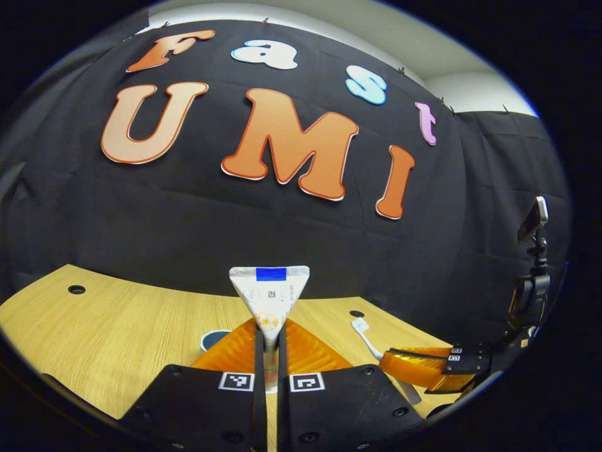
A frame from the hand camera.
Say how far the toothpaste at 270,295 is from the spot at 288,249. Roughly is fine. 47cm
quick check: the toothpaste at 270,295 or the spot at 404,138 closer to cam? the toothpaste at 270,295
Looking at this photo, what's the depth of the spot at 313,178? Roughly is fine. 58cm
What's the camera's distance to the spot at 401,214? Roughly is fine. 75cm
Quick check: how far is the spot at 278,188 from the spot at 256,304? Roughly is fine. 46cm
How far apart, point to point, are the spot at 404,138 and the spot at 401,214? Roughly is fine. 36cm
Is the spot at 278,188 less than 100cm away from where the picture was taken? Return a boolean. true
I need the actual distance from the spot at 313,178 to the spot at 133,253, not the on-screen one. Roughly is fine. 60cm
